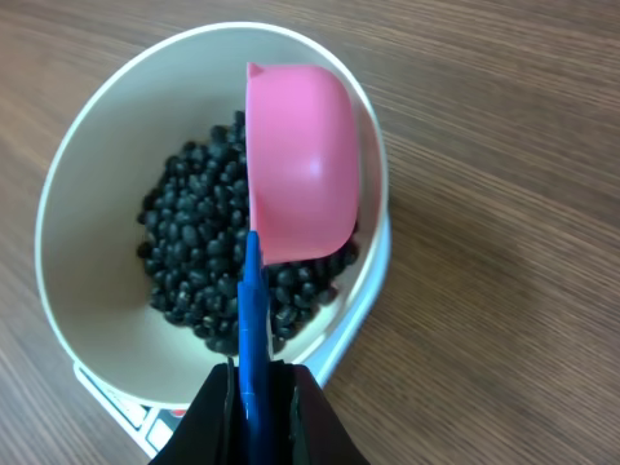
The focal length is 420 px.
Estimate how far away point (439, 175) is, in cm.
23.7
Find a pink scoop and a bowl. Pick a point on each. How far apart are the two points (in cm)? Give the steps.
Pink scoop: pixel (301, 131), depth ≈ 12.7 cm
Bowl: pixel (175, 92), depth ≈ 22.2 cm
Difference across the image ≈ 7.3 cm
Depth difference = 22.2 - 12.7 = 9.5 cm
Total distance = √(difference across the image² + depth difference²) = √(7.3² + 9.5²) = 12.0 cm
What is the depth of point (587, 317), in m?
0.195
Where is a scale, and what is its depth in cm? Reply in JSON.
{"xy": [149, 424], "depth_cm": 25.2}
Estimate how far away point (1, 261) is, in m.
0.366
